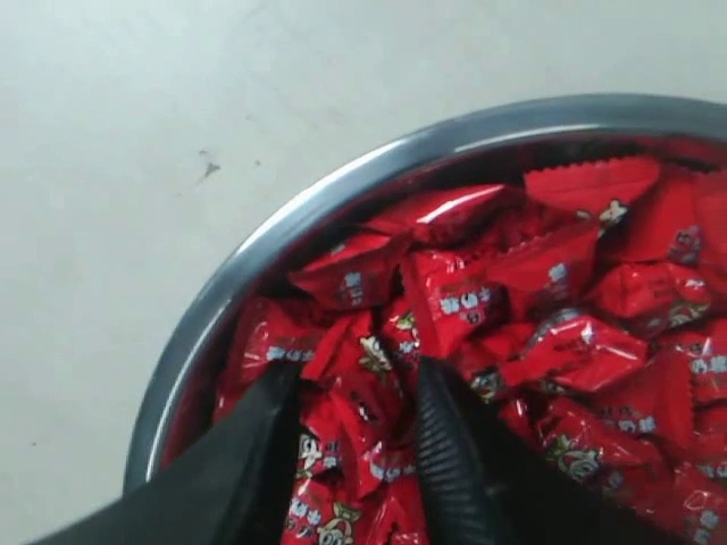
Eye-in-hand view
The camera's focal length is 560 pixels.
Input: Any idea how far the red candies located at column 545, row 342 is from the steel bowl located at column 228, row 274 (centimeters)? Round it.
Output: ~8 cm
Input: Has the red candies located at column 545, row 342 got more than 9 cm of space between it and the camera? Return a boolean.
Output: true
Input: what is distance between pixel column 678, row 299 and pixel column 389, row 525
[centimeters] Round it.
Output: ~10 cm
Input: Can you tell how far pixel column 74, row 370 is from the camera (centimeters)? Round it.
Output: ~19 cm
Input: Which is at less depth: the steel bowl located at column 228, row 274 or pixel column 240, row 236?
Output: the steel bowl located at column 228, row 274
